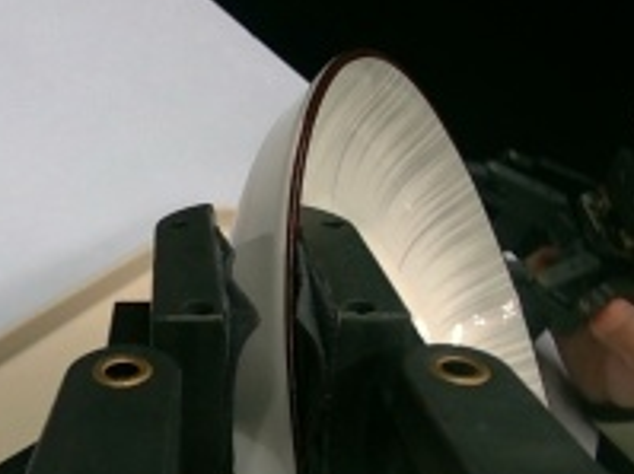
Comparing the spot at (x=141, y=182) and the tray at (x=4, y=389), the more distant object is the spot at (x=141, y=182).
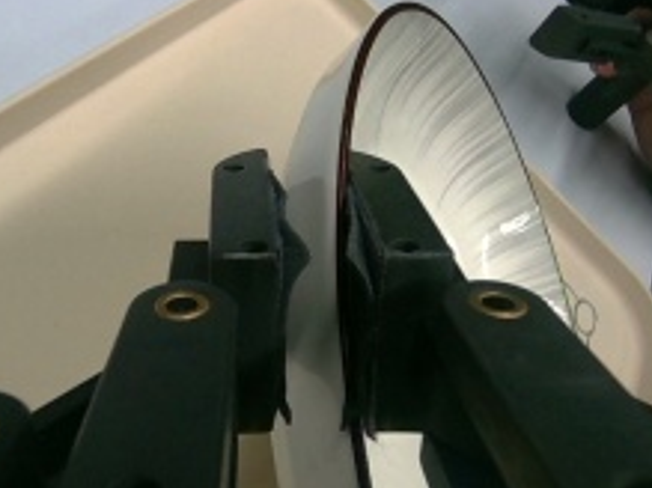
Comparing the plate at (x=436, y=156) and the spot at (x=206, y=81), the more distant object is the spot at (x=206, y=81).
